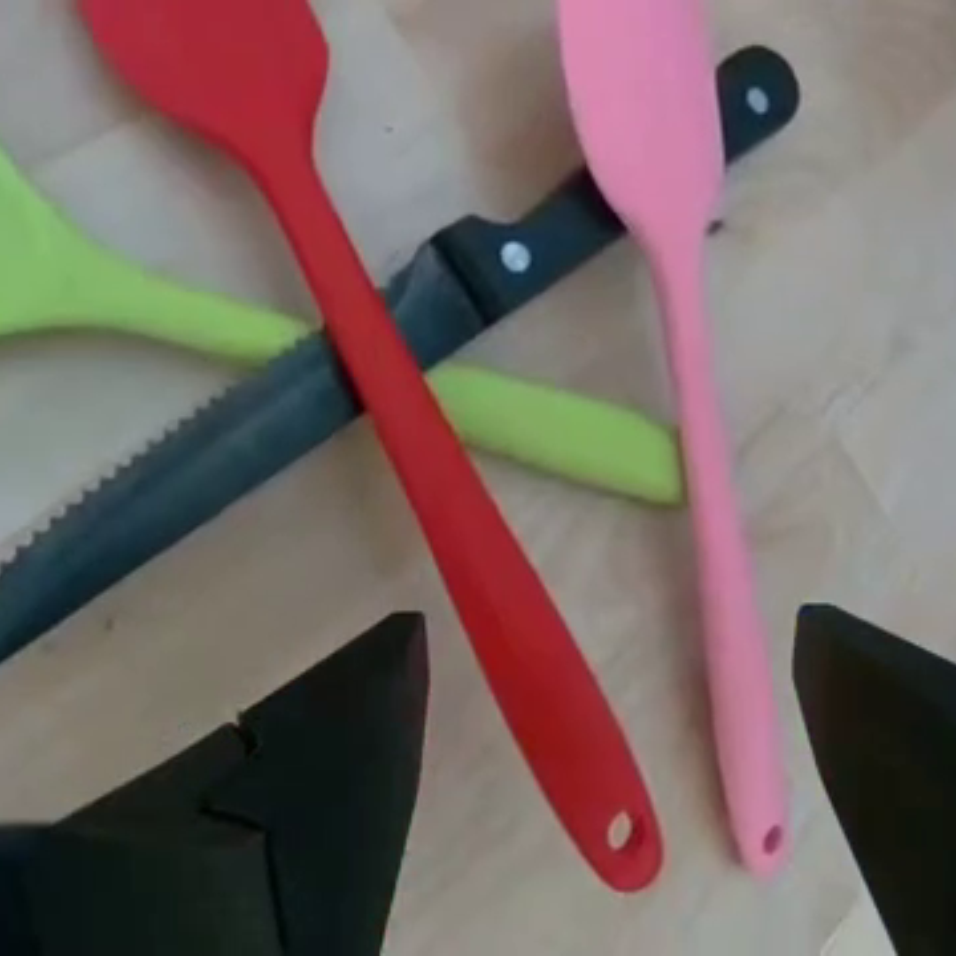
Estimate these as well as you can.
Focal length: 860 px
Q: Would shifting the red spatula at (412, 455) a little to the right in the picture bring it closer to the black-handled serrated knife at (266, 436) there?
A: No
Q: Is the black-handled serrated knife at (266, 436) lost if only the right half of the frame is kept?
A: Yes
